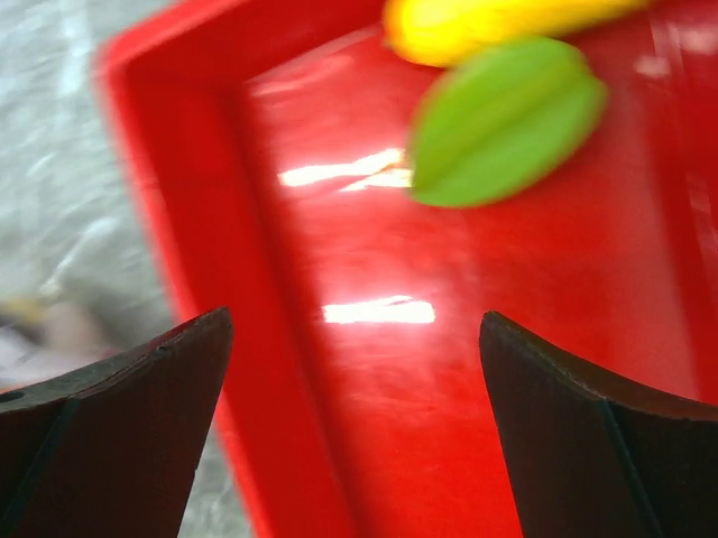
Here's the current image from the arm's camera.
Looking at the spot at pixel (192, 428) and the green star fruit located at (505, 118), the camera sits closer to the spot at pixel (192, 428).
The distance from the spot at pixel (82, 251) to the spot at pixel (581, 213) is 37 centimetres.
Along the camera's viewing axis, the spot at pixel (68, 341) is 33 centimetres out.
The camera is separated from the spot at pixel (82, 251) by 36 centimetres.
